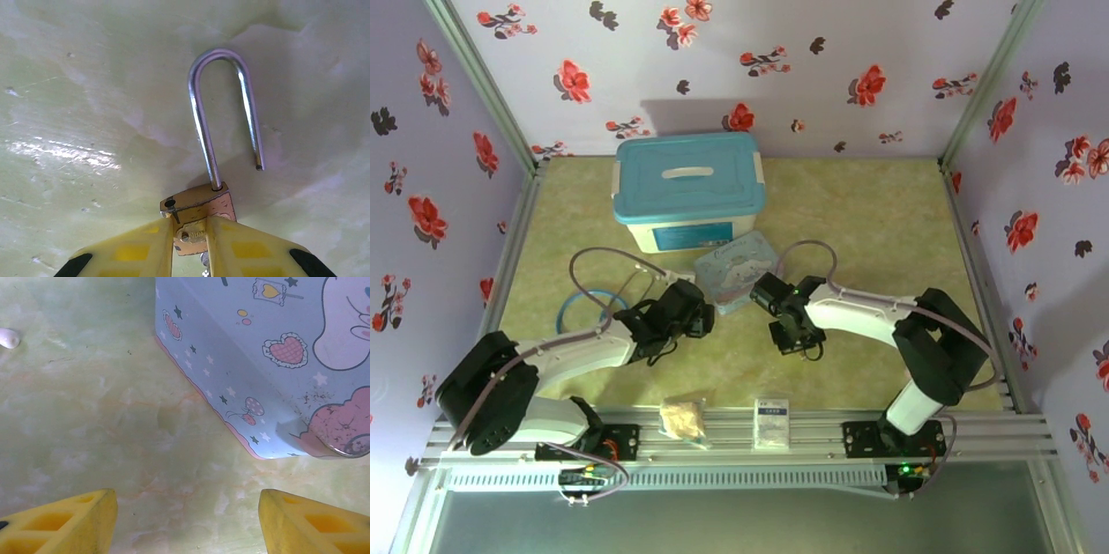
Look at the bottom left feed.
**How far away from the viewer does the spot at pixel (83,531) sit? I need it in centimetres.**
6.4 centimetres.

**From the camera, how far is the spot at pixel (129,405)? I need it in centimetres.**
Estimated at 15.2 centimetres.

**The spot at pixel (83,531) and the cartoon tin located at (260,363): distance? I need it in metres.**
approx 0.082 metres

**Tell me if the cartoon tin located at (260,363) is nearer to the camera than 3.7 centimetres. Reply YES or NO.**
NO.

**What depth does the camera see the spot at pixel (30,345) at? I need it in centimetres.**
About 15.2 centimetres.

